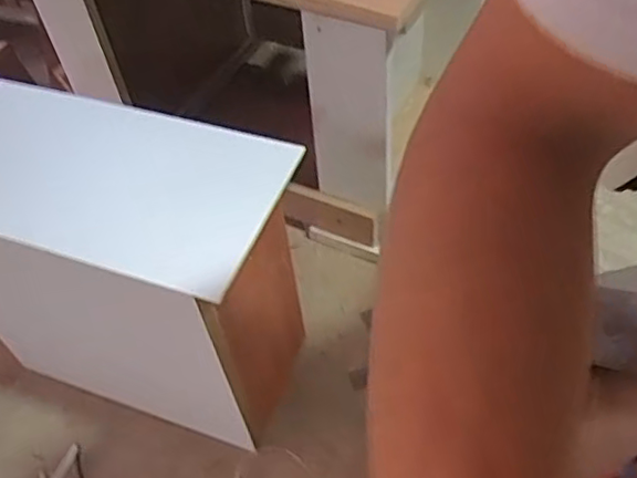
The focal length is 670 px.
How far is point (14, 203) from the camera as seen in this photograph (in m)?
0.733

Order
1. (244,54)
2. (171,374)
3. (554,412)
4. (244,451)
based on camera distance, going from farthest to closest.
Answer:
(244,54)
(244,451)
(171,374)
(554,412)

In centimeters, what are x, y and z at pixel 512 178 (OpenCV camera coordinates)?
(6.6, -2.0, 22.4)

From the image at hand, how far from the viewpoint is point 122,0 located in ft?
4.392

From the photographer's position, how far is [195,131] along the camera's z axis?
2.538ft

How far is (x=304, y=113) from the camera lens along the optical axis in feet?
5.945

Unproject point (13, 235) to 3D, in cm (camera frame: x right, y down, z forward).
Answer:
(-32.1, -0.4, 71.1)

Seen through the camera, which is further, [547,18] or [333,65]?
[333,65]

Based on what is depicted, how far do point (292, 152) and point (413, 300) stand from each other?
545 mm

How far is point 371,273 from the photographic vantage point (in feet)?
3.655

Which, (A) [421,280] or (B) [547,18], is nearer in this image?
(B) [547,18]

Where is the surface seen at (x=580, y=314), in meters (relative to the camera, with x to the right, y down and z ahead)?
(0.085, 0.024, 0.214)

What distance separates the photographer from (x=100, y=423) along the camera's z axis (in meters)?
1.002

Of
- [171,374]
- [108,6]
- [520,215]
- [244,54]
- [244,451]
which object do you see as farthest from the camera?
[244,54]

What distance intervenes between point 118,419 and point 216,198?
44.8 cm

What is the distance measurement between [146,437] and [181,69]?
89.7 centimetres

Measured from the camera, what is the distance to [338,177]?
3.400 ft

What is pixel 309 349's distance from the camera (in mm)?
1014

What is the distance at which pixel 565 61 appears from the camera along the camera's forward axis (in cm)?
21.8

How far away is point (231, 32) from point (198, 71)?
12.4 centimetres

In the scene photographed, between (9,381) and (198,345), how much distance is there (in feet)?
1.575

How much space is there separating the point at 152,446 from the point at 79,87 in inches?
28.31
